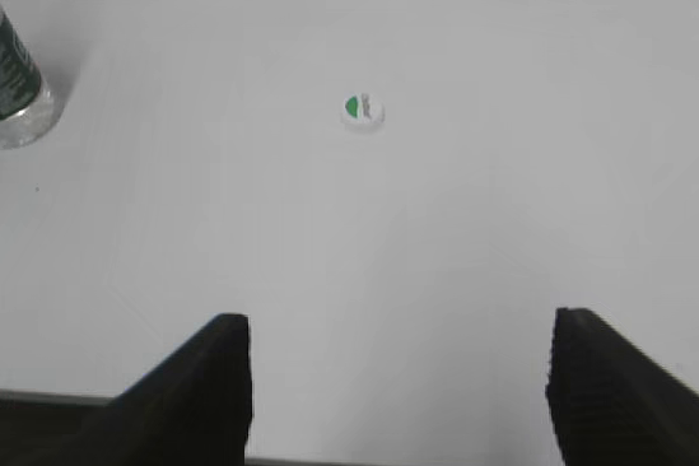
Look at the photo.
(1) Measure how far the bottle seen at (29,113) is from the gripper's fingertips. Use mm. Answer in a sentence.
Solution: The bottle seen at (29,113) lies roughly 399 mm from the fingertips.
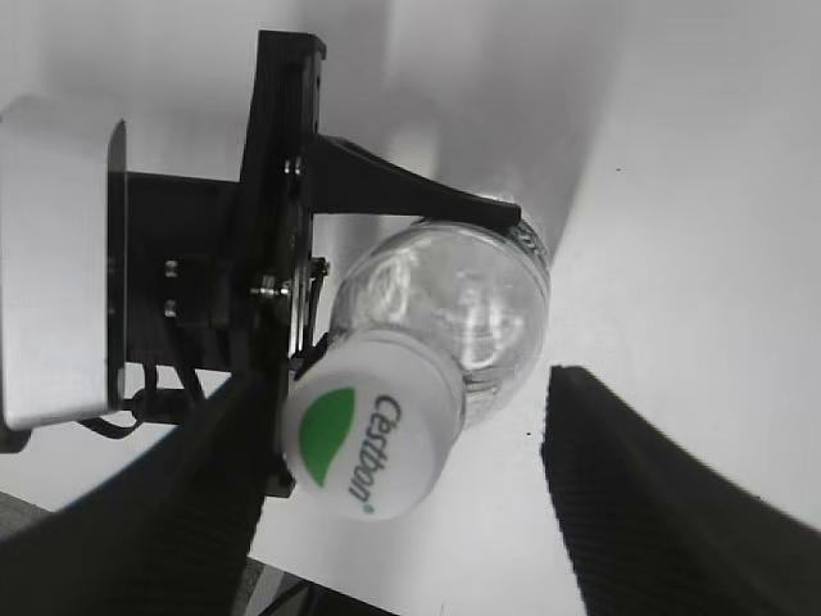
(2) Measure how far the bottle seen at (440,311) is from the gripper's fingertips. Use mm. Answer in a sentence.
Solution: The bottle seen at (440,311) lies roughly 34 mm from the fingertips.
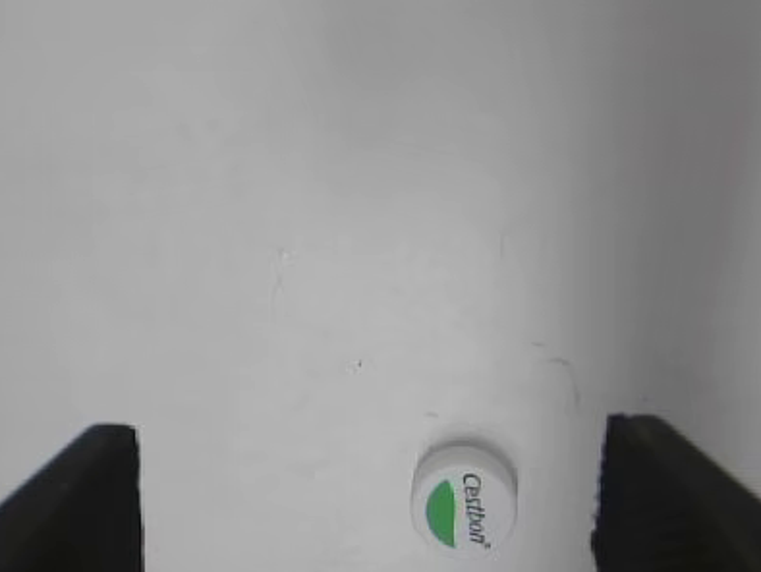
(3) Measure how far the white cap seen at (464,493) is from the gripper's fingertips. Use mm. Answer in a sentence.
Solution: The white cap seen at (464,493) lies roughly 165 mm from the fingertips.
